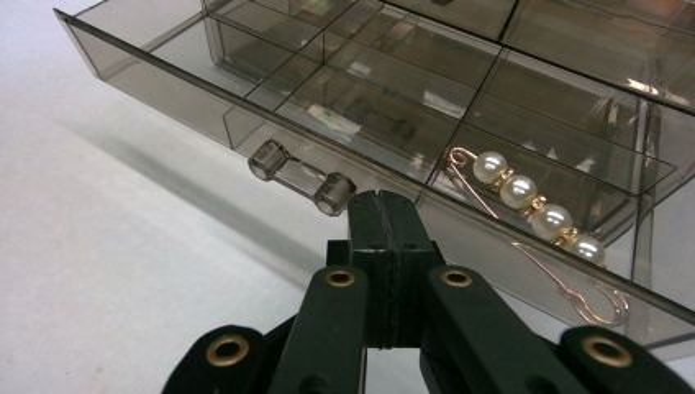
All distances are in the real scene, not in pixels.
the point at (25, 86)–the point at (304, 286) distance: 7.6 inches
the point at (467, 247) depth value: 3.6 inches
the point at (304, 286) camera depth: 5.5 inches
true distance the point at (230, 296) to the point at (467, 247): 3.6 inches
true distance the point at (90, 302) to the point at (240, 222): 2.4 inches
